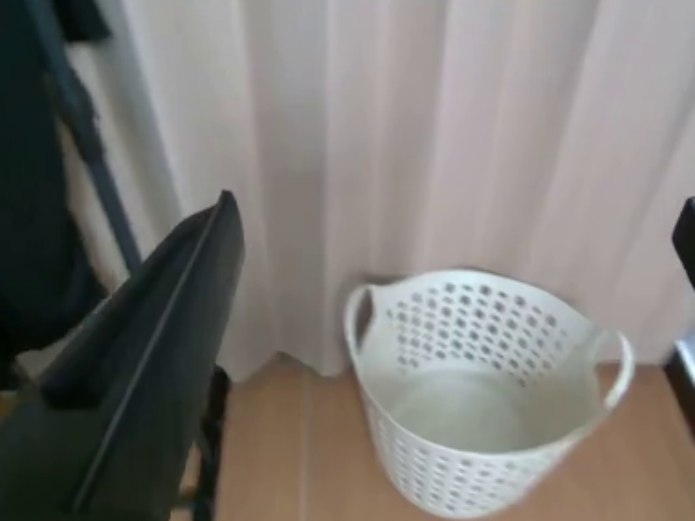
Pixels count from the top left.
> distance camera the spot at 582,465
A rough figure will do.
114 centimeters
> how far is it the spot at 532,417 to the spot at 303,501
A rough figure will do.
47 centimeters
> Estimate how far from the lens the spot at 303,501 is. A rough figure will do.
110 centimeters
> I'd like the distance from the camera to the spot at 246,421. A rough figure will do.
121 centimeters
